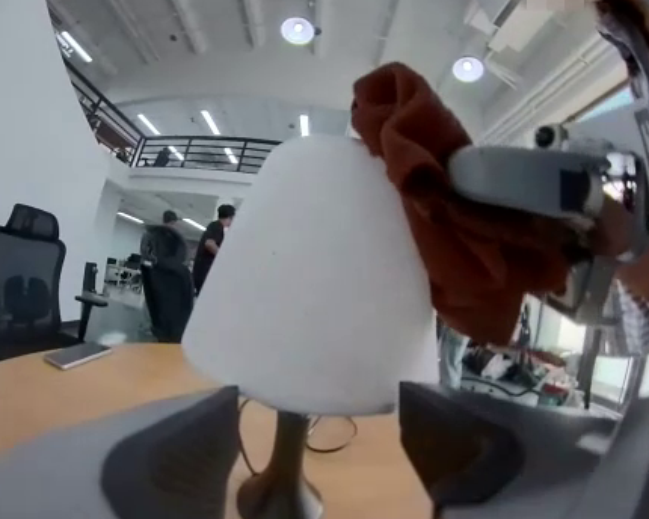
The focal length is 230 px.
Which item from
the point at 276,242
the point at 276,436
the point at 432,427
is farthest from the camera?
the point at 276,436

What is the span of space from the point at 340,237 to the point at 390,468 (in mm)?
362

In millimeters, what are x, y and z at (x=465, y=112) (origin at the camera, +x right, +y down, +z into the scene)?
(2913, -3047, 3888)

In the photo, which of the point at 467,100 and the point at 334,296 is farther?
the point at 467,100

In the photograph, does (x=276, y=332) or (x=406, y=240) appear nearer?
(x=276, y=332)

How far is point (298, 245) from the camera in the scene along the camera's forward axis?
12.3 centimetres

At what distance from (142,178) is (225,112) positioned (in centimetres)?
207.0

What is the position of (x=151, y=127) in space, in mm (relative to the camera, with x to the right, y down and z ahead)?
(-3760, -3023, 3896)

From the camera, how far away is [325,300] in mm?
113

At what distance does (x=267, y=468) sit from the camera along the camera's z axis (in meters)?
0.172

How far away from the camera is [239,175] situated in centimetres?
346.6

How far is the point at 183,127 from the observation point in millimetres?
4140

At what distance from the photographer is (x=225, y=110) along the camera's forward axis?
3.888m

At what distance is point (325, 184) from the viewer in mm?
135

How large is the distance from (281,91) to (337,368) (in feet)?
15.453

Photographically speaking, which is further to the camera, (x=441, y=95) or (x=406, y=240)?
(x=441, y=95)

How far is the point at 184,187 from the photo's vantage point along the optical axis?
3422mm

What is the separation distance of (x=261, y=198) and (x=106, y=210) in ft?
17.575

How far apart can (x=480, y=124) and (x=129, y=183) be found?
7.077 m

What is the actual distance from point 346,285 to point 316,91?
4.663m

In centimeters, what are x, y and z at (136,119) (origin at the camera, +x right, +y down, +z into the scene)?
(-398.1, -312.5, 360.5)

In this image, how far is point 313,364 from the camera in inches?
4.04

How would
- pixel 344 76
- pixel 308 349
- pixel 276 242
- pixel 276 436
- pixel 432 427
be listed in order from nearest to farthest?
pixel 432 427 < pixel 308 349 < pixel 276 242 < pixel 276 436 < pixel 344 76
